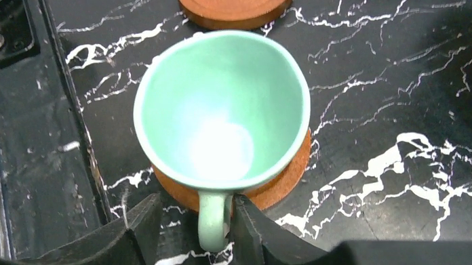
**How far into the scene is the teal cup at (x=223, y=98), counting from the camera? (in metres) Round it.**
about 0.19 metres

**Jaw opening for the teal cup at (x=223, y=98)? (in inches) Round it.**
about 3 inches

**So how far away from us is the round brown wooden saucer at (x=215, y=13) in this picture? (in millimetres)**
about 249 millimetres

